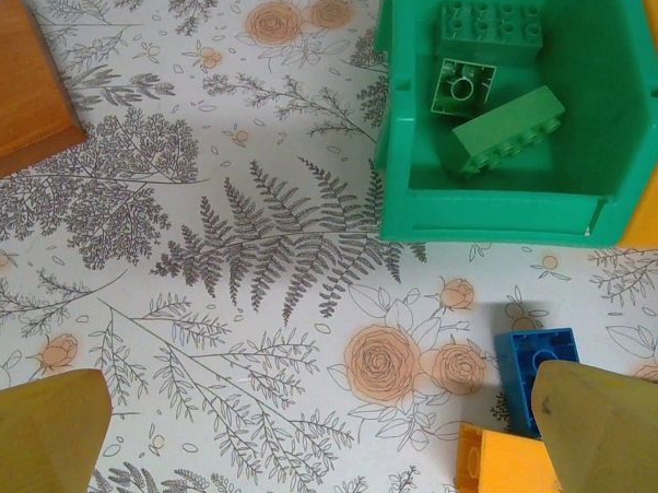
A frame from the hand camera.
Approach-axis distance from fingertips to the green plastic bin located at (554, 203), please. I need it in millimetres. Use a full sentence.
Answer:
The fingertips would draw even with the green plastic bin located at (554, 203) after a forward move of 123 mm.
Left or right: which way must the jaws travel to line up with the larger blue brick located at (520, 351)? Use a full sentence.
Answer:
Measured against the claw, the larger blue brick located at (520, 351) lies right.
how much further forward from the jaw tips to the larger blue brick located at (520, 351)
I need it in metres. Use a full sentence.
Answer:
Projected onto the approach axis, the distance from the fingertips to the larger blue brick located at (520, 351) comes to 0.097 m.
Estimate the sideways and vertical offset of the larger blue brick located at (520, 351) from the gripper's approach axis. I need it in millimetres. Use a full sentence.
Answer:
In the tool frame, pointing the fingers straight at the larger blue brick located at (520, 351) calls for a shift of 103 mm right and 76 mm down.
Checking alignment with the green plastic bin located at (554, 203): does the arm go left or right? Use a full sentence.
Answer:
In the photo, the green plastic bin located at (554, 203) is found to the right of the gripper.
